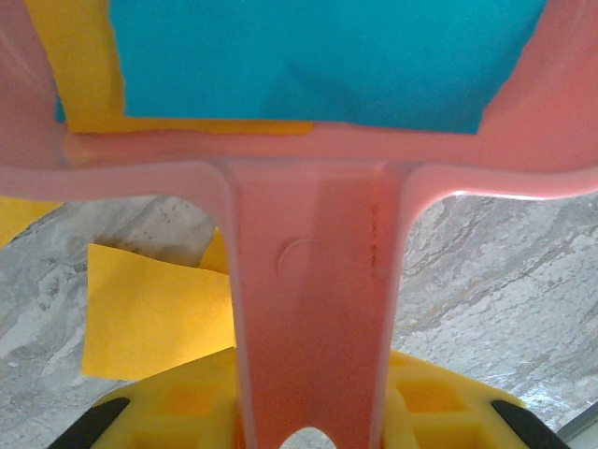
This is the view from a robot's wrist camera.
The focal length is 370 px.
(1) Please estimate how far the pink dustpan at pixel 313,282 lies from the point at 159,288. [millimeters] Format: JSON
Solution: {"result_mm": 65}
(2) Need depth of the pink dustpan at pixel 313,282 from the camera. [millimeters] Format: JSON
Solution: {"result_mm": 59}
(3) Tell me how far into the scene the point at 472,276 sits, measured from the camera. [millimeters] Format: JSON
Solution: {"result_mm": 122}
(4) Out of the point at 159,288 and the point at 260,303, which one is the farther away? Format: JSON
Solution: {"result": "point at 159,288"}
(5) Figure out whether the point at 173,210 or the point at 63,363 is nearer the camera. Format: JSON
Solution: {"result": "point at 173,210"}
(6) Tell me the distance between the camera and the point at 155,310. [millimeters] Format: JSON
Solution: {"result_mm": 110}
